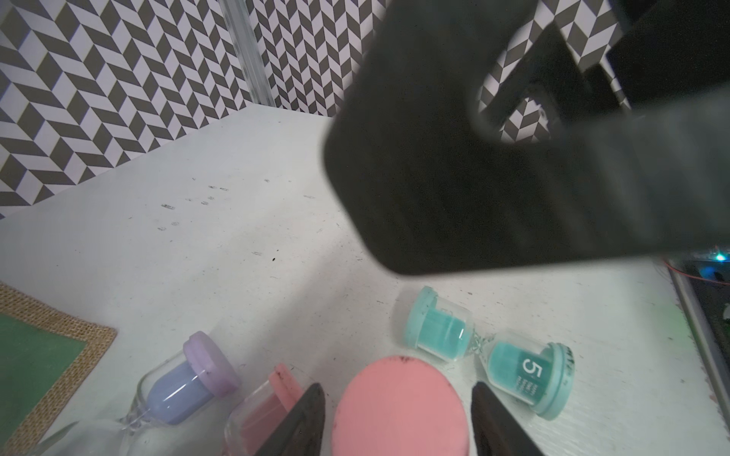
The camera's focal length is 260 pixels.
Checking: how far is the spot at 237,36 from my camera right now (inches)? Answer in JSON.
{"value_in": 20.8}
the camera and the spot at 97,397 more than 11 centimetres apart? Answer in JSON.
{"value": true}
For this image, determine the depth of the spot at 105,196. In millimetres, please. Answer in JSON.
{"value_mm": 334}
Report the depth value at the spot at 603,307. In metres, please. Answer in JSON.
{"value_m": 0.213}
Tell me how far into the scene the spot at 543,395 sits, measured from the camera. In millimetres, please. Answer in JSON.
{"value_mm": 148}
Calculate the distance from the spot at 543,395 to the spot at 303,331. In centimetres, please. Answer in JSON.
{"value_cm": 16.5}
